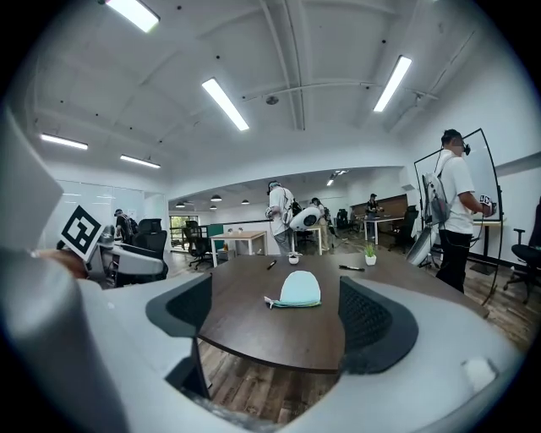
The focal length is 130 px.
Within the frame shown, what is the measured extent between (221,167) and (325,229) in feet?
11.103

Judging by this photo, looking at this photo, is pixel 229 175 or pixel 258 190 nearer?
pixel 229 175

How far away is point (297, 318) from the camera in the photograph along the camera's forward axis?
0.318 metres

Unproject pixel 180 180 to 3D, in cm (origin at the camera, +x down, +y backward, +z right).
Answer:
(-122.8, -396.3, -335.8)

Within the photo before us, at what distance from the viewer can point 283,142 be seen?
3.093m

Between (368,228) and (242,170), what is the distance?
4376 mm

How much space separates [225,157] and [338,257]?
384.1 cm

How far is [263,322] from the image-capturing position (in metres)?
0.312

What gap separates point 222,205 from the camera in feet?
17.523

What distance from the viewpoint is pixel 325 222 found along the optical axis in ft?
10.573

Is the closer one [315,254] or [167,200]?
[315,254]

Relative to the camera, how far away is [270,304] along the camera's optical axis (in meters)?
0.387

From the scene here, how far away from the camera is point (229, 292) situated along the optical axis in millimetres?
492

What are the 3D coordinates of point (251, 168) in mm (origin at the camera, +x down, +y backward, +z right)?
(-1228, -3296, -582)

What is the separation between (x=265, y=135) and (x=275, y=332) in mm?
3869

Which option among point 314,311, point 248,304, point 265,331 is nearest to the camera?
point 265,331

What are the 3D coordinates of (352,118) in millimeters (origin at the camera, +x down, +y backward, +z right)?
(-2417, -2475, 1992)

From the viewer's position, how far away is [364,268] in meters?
0.556

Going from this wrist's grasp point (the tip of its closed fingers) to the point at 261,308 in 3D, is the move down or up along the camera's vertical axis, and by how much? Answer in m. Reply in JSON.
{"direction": "down", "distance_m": 0.270}

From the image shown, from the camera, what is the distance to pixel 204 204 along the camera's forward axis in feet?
16.825

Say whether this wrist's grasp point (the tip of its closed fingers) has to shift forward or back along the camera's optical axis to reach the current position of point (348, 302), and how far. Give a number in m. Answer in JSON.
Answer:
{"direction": "back", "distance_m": 0.047}

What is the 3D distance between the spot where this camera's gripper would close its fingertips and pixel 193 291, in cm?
6.1

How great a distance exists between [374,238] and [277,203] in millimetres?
3511

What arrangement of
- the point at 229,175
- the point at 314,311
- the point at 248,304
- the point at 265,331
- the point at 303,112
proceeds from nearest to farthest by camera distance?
the point at 265,331 → the point at 314,311 → the point at 248,304 → the point at 303,112 → the point at 229,175

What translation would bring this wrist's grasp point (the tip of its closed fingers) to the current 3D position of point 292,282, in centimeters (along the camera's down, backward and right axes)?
(23.4, -38.9, 9.0)

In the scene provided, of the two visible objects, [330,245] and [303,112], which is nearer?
[303,112]

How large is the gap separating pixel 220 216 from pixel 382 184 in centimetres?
625.2
